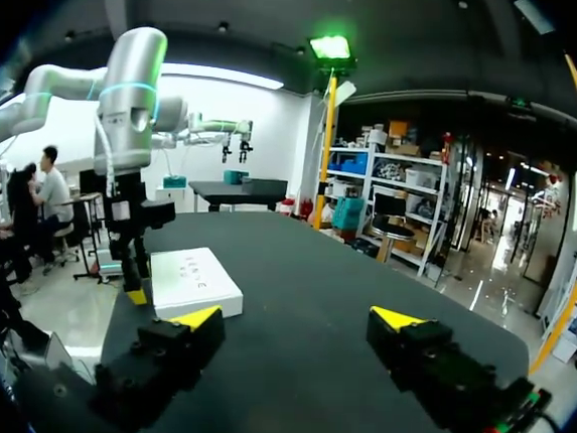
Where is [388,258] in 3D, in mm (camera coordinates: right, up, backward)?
(867, -356, -1668)

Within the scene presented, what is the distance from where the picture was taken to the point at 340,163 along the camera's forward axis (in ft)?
12.121

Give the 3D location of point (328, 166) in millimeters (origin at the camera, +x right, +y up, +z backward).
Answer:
(730, 914, -3738)

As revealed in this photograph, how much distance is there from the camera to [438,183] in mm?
2260

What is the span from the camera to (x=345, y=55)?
0.975 m

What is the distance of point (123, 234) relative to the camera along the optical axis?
228mm

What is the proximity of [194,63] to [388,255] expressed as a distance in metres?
3.475

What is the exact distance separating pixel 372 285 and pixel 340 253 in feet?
0.660

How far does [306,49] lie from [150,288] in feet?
13.056

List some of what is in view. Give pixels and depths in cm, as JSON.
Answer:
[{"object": "box", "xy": [193, 283], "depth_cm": 31.8}]

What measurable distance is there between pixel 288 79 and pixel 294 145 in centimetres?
133.5

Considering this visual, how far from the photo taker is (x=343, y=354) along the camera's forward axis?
0.249 metres

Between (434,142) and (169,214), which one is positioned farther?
(434,142)

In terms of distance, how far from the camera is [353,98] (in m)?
3.380

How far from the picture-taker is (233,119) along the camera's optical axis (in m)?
3.198

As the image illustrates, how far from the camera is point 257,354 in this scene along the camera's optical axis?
0.783ft

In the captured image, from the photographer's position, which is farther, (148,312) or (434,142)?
(434,142)

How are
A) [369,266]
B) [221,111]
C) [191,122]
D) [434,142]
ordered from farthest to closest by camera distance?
[221,111] > [434,142] > [191,122] > [369,266]
